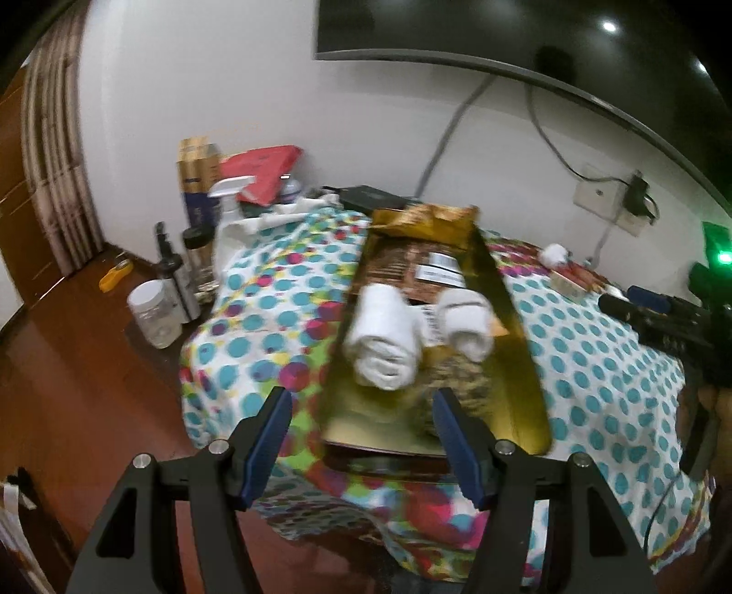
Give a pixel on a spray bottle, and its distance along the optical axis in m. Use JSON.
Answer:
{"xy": [228, 196], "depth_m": 0.432}

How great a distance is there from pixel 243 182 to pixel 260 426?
1.544 feet

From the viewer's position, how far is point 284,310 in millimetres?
297

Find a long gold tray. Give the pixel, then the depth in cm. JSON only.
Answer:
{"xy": [517, 347], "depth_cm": 21.9}

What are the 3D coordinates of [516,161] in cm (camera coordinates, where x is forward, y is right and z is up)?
(40.6, 28.6, 28.4)

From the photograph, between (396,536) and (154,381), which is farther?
(154,381)

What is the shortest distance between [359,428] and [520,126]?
0.537 metres

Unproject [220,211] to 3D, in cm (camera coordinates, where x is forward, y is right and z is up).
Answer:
(45.8, -26.6, 19.6)

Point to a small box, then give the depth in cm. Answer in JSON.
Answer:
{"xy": [573, 278], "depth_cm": 34.3}

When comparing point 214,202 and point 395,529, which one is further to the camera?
point 214,202

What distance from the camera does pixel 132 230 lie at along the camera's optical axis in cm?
122.2

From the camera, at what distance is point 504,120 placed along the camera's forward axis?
36.7 cm

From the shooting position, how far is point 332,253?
388 mm

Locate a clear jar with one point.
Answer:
(153, 315)

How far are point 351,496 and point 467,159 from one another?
1.801ft

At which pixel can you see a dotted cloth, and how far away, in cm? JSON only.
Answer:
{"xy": [594, 389], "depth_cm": 22.9}

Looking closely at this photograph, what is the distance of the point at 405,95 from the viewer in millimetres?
411

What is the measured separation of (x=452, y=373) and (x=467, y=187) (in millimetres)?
444

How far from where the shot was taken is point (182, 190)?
451 mm

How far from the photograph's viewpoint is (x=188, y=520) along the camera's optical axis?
1.729 feet

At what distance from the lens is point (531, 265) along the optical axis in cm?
41.5

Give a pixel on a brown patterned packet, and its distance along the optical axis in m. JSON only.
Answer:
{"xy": [403, 265], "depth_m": 0.288}

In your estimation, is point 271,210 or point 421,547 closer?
point 421,547
